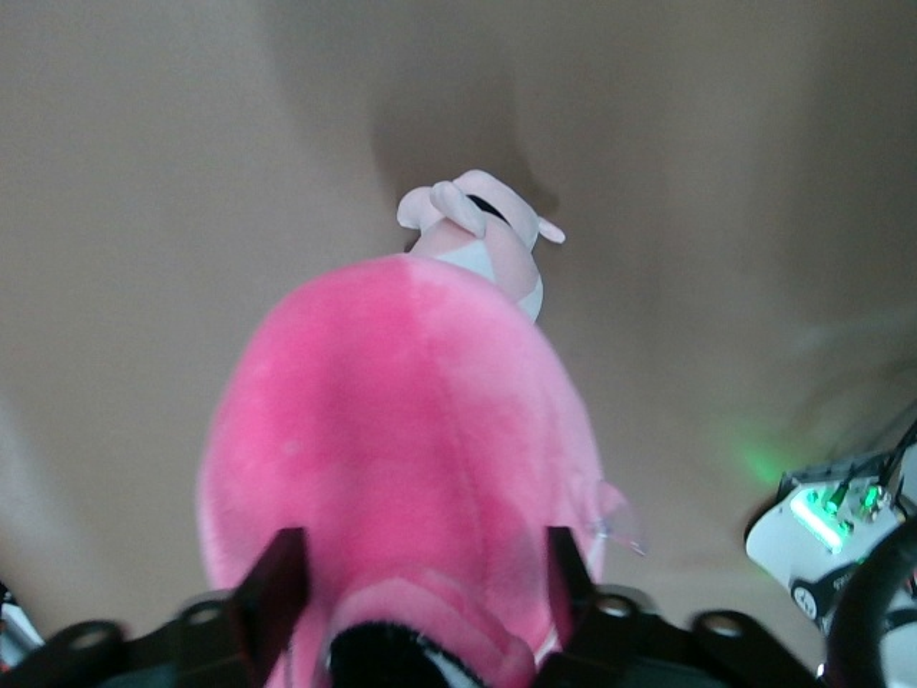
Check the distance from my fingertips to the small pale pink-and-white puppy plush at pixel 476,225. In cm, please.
24.7 centimetres
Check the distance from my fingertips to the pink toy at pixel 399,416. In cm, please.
4.0 centimetres
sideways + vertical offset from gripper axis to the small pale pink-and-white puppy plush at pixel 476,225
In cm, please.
2.2 centimetres right, then 11.5 centimetres up
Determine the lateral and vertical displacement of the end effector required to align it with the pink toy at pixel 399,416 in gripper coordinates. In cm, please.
0.8 centimetres left, then 3.8 centimetres up
